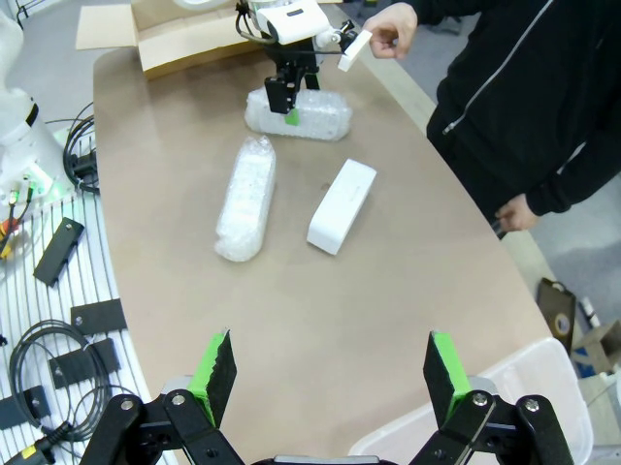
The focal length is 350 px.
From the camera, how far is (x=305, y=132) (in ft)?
1.94

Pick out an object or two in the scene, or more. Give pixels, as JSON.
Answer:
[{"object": "clear plastic tub", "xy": [572, 388]}]

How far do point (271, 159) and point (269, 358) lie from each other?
0.899ft

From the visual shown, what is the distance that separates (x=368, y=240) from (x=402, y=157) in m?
0.19

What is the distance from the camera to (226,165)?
1.869ft

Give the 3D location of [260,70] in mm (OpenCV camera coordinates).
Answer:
(-105, -364, 689)

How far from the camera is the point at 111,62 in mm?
683

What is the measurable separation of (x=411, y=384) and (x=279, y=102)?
439mm

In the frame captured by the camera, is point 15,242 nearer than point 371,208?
No

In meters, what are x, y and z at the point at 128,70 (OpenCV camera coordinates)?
(-0.417, -0.392, 0.670)

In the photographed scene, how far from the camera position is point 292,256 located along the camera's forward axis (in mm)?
508

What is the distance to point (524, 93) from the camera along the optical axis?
513 mm

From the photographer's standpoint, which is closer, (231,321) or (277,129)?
(231,321)

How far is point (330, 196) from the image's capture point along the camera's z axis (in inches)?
18.68

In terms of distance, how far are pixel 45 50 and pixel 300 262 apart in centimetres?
315.9

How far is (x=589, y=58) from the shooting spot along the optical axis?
37.9 centimetres

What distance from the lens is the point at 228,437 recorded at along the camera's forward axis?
0.39 m

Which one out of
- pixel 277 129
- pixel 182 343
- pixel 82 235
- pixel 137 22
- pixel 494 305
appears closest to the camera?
pixel 182 343
